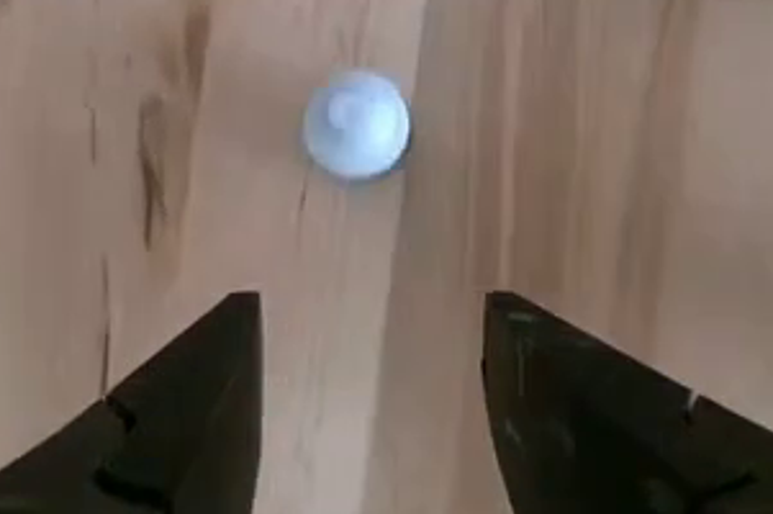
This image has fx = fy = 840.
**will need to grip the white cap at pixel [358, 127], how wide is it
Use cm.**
I'd put it at 1.8 centimeters.

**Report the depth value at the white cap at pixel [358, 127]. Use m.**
Its depth is about 0.135 meters.

